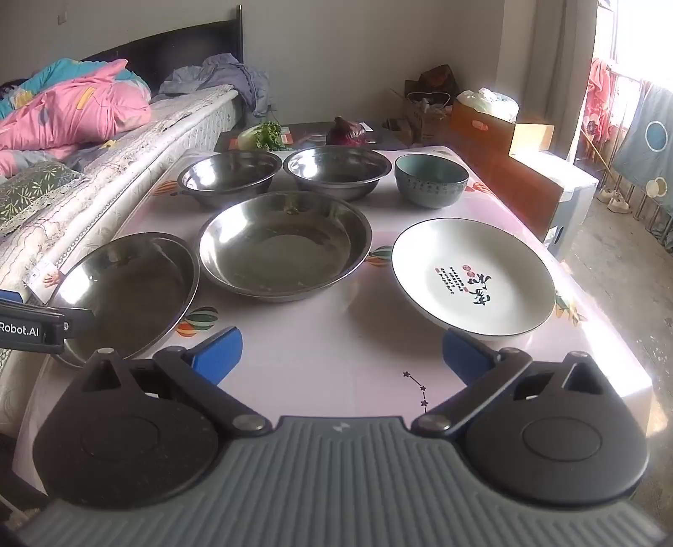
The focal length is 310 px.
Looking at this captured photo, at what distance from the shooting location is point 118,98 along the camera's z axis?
2.370ft

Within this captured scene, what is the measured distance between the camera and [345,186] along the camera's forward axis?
421mm

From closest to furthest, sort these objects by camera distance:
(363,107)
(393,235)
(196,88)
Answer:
1. (393,235)
2. (196,88)
3. (363,107)

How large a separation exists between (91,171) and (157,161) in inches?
10.17

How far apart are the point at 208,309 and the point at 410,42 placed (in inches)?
78.43

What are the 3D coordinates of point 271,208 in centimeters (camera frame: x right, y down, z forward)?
(-9.0, -6.5, 40.4)

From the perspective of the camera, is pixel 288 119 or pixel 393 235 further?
pixel 288 119

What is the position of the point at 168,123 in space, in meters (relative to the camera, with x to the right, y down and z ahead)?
(-0.488, -0.383, 0.740)

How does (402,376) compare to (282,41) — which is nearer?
(402,376)

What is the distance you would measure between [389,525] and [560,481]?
3.0cm

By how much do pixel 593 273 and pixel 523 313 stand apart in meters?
1.228

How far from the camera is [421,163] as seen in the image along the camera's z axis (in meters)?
0.480

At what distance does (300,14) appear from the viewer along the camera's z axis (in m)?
1.452

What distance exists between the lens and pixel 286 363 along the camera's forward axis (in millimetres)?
248

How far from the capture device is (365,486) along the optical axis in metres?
0.041

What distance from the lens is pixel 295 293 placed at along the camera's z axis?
26.9 centimetres

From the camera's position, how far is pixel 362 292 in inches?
12.45

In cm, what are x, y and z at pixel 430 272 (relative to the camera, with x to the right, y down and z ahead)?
(9.8, 1.6, 33.5)

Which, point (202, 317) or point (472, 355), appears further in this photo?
point (202, 317)

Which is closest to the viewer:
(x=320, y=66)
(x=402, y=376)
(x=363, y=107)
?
(x=402, y=376)

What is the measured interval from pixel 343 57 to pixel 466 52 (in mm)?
736

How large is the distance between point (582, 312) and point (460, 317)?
6.83 inches

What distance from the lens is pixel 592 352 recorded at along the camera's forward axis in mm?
243
